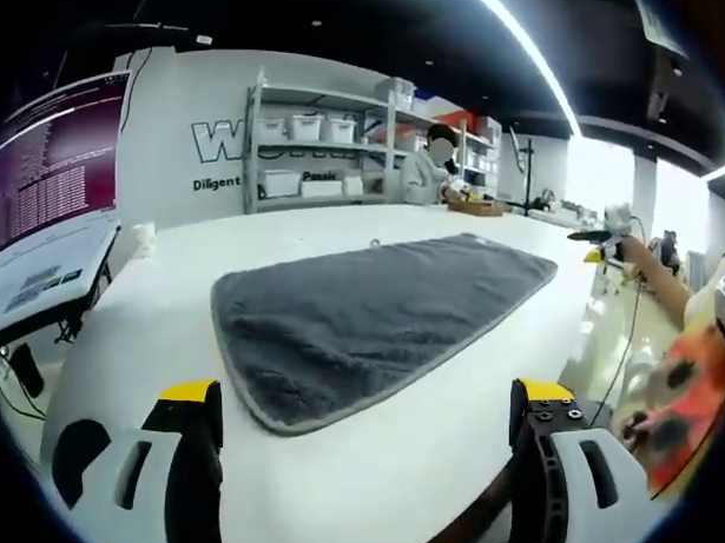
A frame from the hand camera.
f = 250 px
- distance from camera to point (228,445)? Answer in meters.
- About 0.123 m from the camera.
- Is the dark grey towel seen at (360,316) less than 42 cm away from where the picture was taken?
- yes
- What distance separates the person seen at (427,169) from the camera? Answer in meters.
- 1.662 m or so.
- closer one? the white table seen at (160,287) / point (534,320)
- Point (534,320) is nearer.
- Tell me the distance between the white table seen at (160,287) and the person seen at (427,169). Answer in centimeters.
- Somewhere around 174.2 cm.
